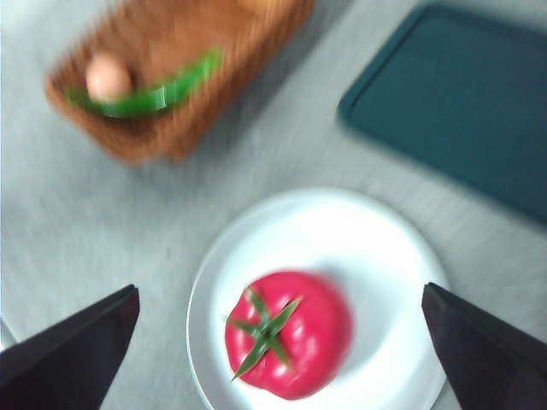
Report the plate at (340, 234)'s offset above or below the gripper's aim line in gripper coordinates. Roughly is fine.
6 centimetres down
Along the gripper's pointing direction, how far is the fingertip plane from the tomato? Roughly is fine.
about 8 centimetres
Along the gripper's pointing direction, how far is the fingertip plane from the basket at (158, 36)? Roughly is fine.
about 39 centimetres
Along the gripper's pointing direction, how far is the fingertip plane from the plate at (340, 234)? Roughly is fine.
about 16 centimetres
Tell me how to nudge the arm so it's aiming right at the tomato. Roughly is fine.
0 centimetres to the right, 7 centimetres down
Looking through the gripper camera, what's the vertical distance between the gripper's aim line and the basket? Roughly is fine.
9 centimetres up
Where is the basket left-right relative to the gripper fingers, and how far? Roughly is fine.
14 centimetres to the left
